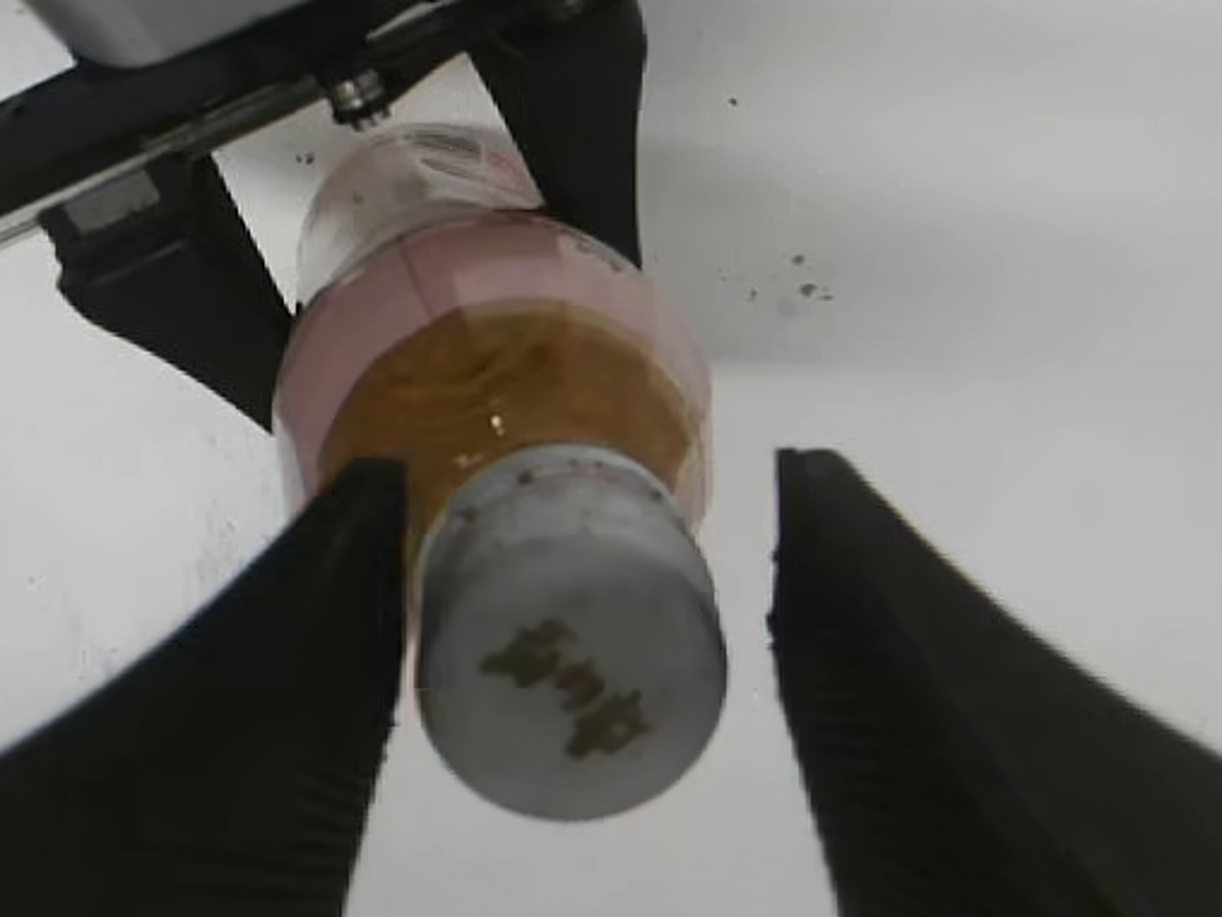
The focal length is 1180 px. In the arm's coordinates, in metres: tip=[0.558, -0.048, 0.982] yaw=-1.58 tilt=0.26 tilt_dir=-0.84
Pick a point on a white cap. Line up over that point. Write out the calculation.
White cap: at (573, 653)
Going straight down, the gripper lands at: (598, 544)
Gap right in the image ≈ -0.005 m
Gap up in the image ≈ -0.004 m
Image right, in the arm's axes = (cos(yaw), sin(yaw)) = (cos(-1.58), sin(-1.58)) = (-0.009, -1.000)
Image up, in the arm's axes = (-sin(yaw), cos(yaw)) = (1.000, -0.009)
Move = gap right × image right + gap up × image up = -0.005 × (-0.009, -1.000) + (-0.004) × (1.000, -0.009) = (-0.004, 0.005) m
Target = tip + move = (0.558, -0.048) + (-0.004, 0.005) = (0.554, -0.043) m
Length of the move = √((-0.004)² + 0.005²) = 0.006 m
Already lined up (within 0.02 m)? 0.006 < 0.02, so yes
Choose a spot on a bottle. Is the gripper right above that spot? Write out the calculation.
Bottle: at (477, 342)
Going straight down, the gripper lands at: (598, 544)
Gap right in the image ≈ -0.008 m
Gap up in the image ≈ 0.014 m
Image right, in the arm's axes = (cos(yaw), sin(yaw)) = (cos(-1.58), sin(-1.58)) = (-0.009, -1.000)
Image up, in the arm's axes = (-sin(yaw), cos(yaw)) = (1.000, -0.009)
Move = gap right × image right + gap up × image up = -0.008 × (-0.009, -1.000) + 0.014 × (1.000, -0.009) = (0.014, 0.008) m
Target = tip + move = (0.558, -0.048) + (0.014, 0.008) = (0.572, -0.040) m
Length of the move = √(0.014² + 0.008²) = 0.016 m
Lined up (within 0.02 m)? 0.016 < 0.02, so yes
